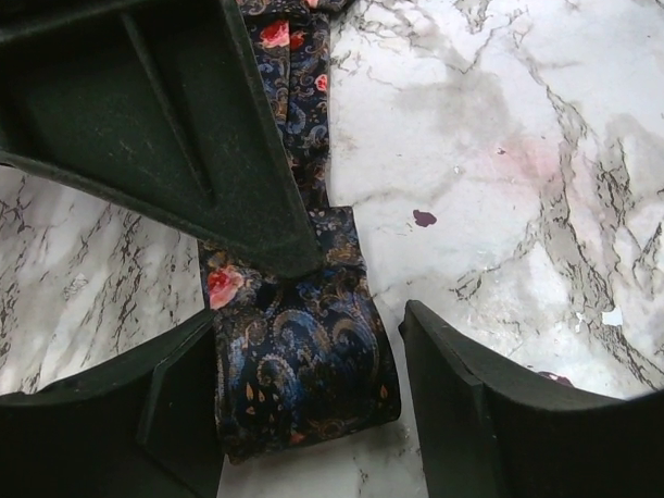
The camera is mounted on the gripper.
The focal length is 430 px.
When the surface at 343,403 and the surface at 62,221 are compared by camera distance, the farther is the surface at 62,221.
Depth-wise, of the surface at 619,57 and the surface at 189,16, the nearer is the surface at 189,16.
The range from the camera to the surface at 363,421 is 12 cm.
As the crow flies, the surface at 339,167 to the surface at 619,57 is 15 cm.
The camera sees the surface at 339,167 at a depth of 19 cm.
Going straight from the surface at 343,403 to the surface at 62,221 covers 15 cm.
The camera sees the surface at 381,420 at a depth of 12 cm.
